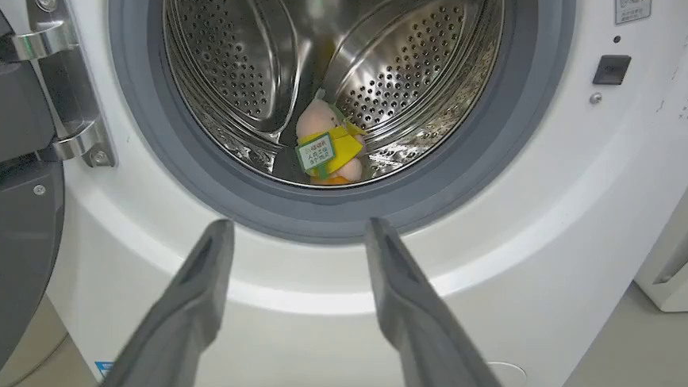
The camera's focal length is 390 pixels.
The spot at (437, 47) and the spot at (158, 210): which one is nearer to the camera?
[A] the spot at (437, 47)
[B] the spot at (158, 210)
B
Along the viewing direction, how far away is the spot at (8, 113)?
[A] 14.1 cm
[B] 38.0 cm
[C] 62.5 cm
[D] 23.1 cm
D
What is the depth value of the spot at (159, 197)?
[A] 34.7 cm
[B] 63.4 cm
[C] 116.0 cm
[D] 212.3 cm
A
